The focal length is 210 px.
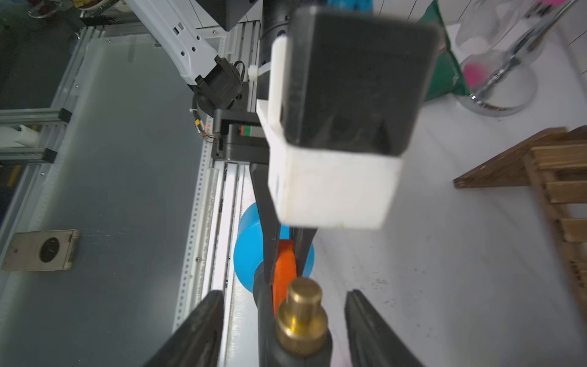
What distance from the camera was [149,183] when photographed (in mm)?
479

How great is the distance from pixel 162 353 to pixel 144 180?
0.519m

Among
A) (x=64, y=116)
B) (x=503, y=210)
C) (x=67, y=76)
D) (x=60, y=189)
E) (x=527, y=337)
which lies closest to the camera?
(x=527, y=337)

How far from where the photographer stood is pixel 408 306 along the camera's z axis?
0.349 metres

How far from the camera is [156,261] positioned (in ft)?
1.391

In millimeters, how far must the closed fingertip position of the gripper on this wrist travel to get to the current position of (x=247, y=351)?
351

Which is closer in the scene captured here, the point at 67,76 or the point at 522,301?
the point at 522,301

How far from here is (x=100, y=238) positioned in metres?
0.454

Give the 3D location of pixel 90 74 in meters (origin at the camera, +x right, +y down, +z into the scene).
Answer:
(-0.575, -0.301, 0.607)

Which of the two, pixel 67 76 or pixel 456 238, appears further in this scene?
pixel 67 76

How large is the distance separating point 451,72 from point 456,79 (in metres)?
0.017

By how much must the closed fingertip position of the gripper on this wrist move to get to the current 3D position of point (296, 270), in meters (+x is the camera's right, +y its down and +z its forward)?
(0.008, 0.011, 0.060)

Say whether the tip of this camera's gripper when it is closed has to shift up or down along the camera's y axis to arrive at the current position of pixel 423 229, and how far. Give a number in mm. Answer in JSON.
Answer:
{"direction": "down", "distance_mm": 29}

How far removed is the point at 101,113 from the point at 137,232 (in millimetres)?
346

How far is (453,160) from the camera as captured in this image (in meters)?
0.412

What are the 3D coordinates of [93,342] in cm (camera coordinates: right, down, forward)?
(-36.7, 28.4, 39.2)

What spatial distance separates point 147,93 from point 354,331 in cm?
68.8

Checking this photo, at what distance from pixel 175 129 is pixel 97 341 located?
1.429ft

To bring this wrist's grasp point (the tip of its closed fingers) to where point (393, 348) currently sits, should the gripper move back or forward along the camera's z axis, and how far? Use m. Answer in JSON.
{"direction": "back", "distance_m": 0.034}

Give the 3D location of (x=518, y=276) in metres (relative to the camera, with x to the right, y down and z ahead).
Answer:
(0.393, 0.146, 0.344)

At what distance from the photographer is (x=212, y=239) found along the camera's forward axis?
425 millimetres

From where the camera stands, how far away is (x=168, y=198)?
46.3cm

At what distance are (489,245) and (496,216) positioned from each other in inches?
2.06

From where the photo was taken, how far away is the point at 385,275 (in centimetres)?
36.8

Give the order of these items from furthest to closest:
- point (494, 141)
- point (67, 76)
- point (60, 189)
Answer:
point (67, 76) > point (60, 189) > point (494, 141)

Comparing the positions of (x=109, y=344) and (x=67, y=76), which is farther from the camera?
(x=67, y=76)

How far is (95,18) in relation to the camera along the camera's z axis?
2.139 ft
